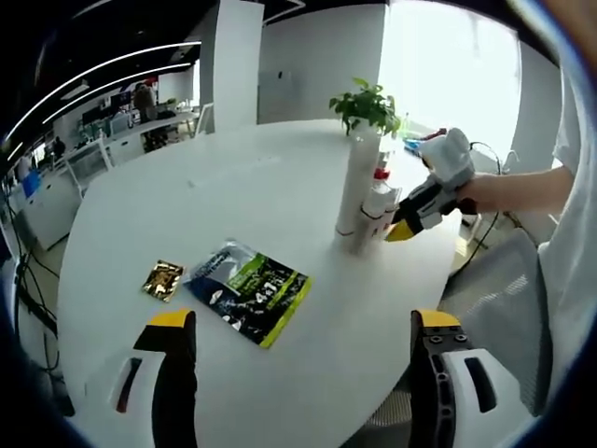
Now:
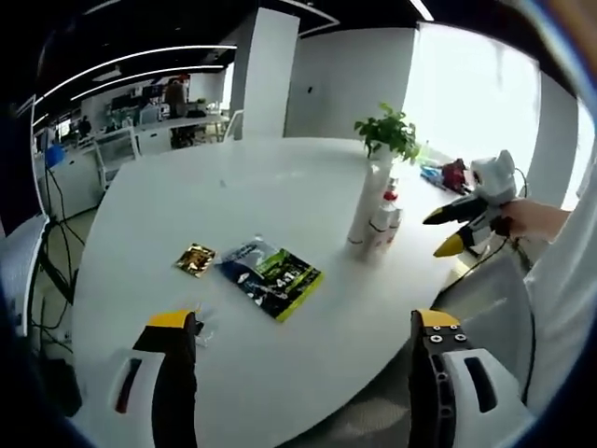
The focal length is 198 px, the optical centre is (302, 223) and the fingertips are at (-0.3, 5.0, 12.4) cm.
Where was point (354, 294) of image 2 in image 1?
[351, 297]
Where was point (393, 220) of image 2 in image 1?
[389, 204]
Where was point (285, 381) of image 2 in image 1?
[283, 416]
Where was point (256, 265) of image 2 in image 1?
[229, 278]
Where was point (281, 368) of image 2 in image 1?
[275, 402]
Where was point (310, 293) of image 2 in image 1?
[298, 305]
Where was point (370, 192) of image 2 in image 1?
[358, 172]
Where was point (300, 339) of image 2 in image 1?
[293, 365]
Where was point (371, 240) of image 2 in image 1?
[365, 229]
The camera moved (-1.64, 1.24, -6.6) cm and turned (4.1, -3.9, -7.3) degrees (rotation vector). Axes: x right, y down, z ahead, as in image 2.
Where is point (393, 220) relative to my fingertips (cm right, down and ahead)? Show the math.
Match in image 1: (389, 204)
Lens distortion: too large to triangulate
Depth ≈ 32.6 cm
Right of the camera ≈ 16.1 cm
Down from the camera ≈ -0.5 cm
Offset = (right, down, depth) − fingertips = (16.1, -0.5, 32.6) − (-0.3, 5.0, 12.4) = (16.4, -5.5, 20.2) cm
Is that point where the fingertips would close? no
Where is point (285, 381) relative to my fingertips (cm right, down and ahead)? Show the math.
Match in image 1: (283, 416)
Lens distortion: too large to triangulate
Depth ≈ 17.9 cm
Right of the camera ≈ -2.0 cm
Down from the camera ≈ 18.8 cm
Offset = (right, down, depth) − fingertips = (-2.0, 18.8, 17.9) − (-0.3, 5.0, 12.4) = (-1.7, 13.8, 5.5) cm
Is that point where the fingertips would close? no
